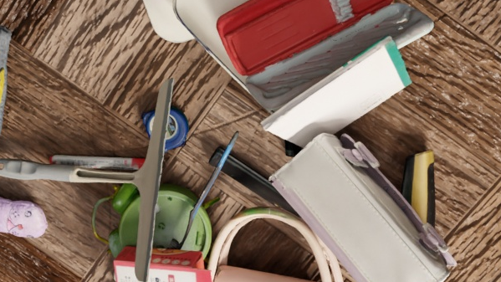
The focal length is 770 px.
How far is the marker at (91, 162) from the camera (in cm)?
99.2
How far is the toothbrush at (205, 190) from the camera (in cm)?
92.7
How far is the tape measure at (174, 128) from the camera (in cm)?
96.1
